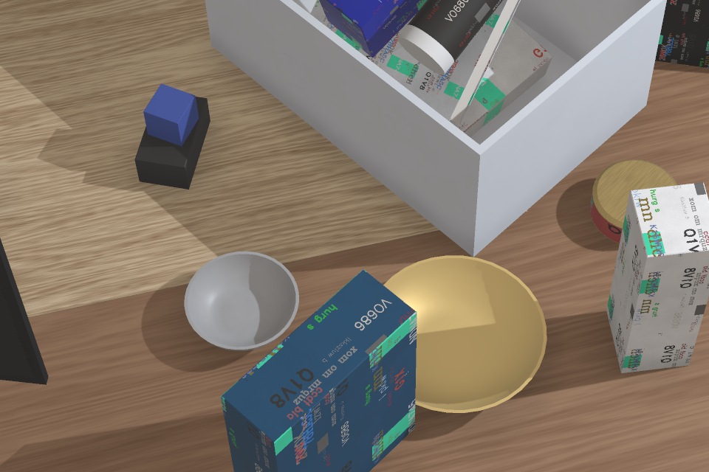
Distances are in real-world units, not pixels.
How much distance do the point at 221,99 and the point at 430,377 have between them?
0.391 m

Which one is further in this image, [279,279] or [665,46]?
[665,46]

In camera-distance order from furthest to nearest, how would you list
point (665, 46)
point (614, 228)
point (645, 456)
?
point (665, 46)
point (614, 228)
point (645, 456)

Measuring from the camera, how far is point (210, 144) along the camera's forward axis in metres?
1.788

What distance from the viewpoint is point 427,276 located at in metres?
1.670

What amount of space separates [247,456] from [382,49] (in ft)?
1.647

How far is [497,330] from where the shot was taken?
1.658 meters

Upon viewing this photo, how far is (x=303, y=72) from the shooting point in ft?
5.680

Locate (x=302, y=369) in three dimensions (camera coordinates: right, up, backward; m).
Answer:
(-0.042, -0.107, -1.404)

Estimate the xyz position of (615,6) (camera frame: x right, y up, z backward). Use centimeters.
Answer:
(25.6, 22.6, -172.0)

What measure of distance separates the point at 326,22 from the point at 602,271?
0.389 m

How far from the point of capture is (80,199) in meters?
1.754

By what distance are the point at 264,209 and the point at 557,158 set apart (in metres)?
0.294

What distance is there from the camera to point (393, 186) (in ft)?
5.715

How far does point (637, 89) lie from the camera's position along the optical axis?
1757 mm

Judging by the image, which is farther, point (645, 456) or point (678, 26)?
point (678, 26)

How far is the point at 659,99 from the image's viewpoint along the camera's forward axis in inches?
71.20
